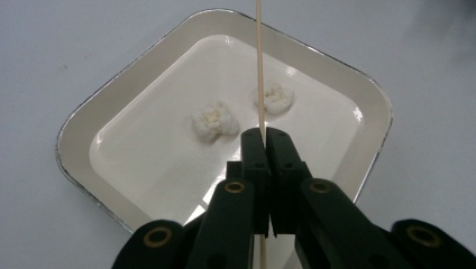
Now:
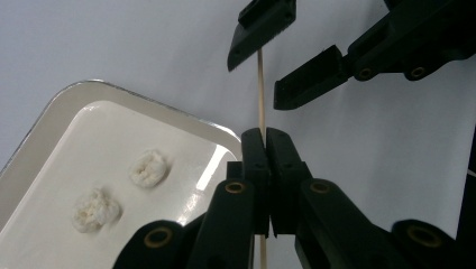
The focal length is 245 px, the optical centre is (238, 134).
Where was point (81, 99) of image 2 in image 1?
[210, 27]
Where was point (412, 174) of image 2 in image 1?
out of view
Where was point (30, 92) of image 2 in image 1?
[155, 17]
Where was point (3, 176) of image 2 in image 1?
[132, 67]
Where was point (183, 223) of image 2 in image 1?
[305, 155]
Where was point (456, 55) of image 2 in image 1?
moved
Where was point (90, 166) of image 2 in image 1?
[208, 85]
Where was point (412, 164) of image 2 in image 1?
out of view
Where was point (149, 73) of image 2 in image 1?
[272, 25]
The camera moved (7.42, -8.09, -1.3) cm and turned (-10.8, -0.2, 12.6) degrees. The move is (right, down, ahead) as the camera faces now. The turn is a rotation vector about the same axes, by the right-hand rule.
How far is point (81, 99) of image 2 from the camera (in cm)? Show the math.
Match in image 1: (210, 27)
Lens distortion: small
With the camera's turn undone = (210, 27) rotated by (10.8, 0.2, -12.6) degrees = (177, -23)
Disparity in y = -23 - 99 = -122 px
Pixels from centre = -23 - 134 = -157 px
Depth = (focal length · move down - pixels from centre · move ahead) / disparity = (245 · (-8.09) - (-157) · (-1.3)) / (-122) = (-1982.05 - 204.1) / (-122) = -2186.15 / (-122) = 17.9 cm
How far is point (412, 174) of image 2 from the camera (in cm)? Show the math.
Match in image 1: out of view, so can't triangulate
Depth by eye ≈ 15.8 cm
